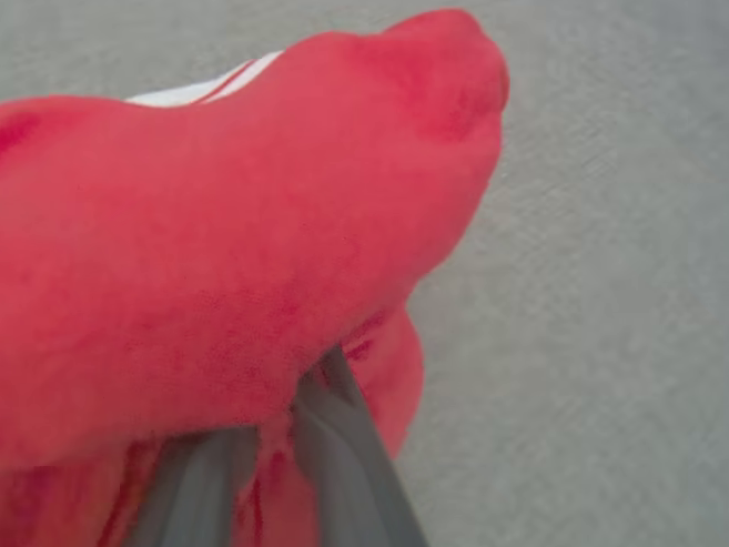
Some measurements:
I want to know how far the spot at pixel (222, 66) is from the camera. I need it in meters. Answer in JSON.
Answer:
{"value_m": 0.223}
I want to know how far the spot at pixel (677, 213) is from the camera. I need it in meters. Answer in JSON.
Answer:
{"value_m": 0.238}
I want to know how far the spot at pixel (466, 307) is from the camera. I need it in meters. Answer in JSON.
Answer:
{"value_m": 0.195}
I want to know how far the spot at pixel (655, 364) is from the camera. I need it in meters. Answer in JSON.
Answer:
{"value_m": 0.204}
